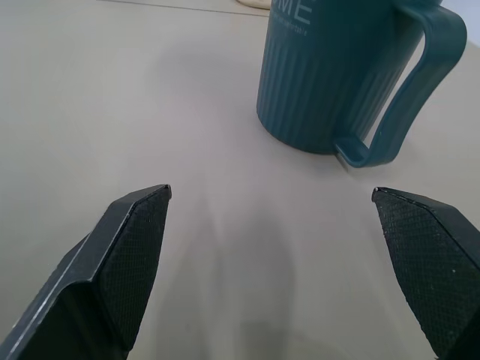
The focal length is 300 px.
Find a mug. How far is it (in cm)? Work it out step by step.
Location: (337, 82)
Endpoints: (259, 84), (438, 84)
Size in pixels = 438 - 259 = 179 px
Physical size: about 9.7 cm
Depth = focal length * physical size / size in pixels = 300 * 9.7 / 179 = 16.3 cm
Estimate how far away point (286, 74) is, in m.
0.16
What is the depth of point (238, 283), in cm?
12.3
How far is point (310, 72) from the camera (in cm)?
15.3
